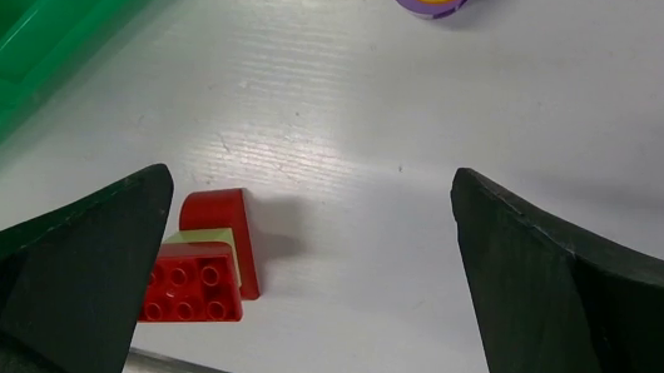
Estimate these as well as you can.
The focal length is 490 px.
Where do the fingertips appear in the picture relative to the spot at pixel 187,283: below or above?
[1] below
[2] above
[2] above
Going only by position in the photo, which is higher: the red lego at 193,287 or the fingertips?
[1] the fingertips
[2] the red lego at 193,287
[1] the fingertips
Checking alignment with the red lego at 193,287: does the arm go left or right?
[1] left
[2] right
[1] left
